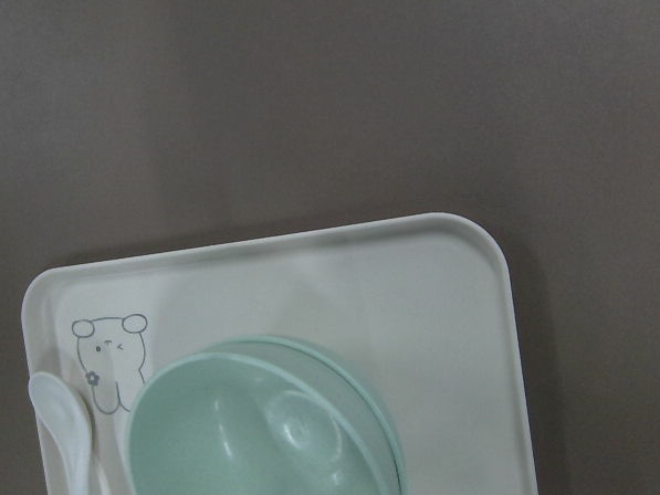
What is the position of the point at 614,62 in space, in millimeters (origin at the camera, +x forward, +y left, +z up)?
(235, -132, 86)

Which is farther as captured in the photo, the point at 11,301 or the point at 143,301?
the point at 11,301

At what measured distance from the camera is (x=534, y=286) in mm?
252

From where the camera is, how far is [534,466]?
10.07 inches

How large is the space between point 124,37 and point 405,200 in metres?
0.203

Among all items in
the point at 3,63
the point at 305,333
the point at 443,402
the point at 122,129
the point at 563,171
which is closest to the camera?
the point at 563,171

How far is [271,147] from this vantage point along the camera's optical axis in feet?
0.953

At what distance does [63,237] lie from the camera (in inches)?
13.39

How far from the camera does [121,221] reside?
12.81 inches

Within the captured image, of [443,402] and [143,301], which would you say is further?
[143,301]

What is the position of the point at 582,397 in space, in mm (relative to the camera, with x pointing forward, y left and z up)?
(248, -123, -73)

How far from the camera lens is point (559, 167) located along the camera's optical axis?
24.5 cm

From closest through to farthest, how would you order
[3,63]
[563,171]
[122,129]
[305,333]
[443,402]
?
[563,171], [443,402], [305,333], [122,129], [3,63]

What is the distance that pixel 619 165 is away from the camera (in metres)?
0.237

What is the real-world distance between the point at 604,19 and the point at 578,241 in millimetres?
104

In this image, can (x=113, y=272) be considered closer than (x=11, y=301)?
Yes

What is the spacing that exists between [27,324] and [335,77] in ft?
0.844

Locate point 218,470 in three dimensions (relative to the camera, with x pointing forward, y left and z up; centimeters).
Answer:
(27.5, 6.0, -11.9)

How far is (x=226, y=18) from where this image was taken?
0.966 feet

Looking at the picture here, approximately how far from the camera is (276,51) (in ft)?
0.938

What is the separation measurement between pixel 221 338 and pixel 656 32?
0.274 meters

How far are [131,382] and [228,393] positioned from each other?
99 millimetres

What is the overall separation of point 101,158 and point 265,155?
115 mm
